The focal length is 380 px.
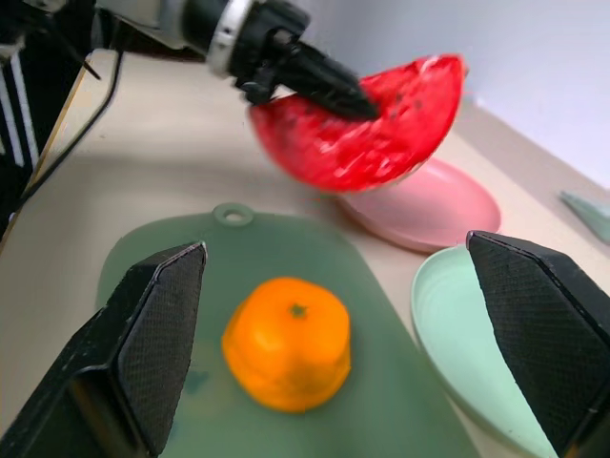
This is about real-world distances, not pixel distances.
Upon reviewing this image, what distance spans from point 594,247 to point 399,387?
336 millimetres

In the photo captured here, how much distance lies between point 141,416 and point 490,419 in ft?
0.765

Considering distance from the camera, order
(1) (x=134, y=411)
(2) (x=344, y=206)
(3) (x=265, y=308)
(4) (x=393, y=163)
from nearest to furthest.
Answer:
1. (1) (x=134, y=411)
2. (3) (x=265, y=308)
3. (4) (x=393, y=163)
4. (2) (x=344, y=206)

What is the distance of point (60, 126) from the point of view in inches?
16.48

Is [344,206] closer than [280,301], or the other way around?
[280,301]

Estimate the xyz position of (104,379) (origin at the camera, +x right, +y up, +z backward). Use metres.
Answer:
(-0.029, -0.023, -0.056)

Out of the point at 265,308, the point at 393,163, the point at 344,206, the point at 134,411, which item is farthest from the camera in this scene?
the point at 344,206

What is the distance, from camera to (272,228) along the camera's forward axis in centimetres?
34.1

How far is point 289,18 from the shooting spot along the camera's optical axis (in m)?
0.255

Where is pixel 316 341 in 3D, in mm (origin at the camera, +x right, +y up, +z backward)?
(9, -59, -195)

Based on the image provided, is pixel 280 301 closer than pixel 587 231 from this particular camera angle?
Yes

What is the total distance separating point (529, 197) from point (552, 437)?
503 millimetres

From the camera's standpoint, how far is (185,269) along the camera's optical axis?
8.4 centimetres

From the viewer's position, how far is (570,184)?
0.553 meters

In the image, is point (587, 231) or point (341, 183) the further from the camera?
point (587, 231)

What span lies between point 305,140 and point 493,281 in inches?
8.66

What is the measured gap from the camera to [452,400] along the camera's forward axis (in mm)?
238

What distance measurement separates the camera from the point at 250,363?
0.640 ft

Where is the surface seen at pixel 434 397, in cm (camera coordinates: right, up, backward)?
(8.5, -10.8, -23.6)

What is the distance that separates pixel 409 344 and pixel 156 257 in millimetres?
229

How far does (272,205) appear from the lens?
14.52 inches

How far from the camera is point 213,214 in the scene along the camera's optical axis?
1.119ft

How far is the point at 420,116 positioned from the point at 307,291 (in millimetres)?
158
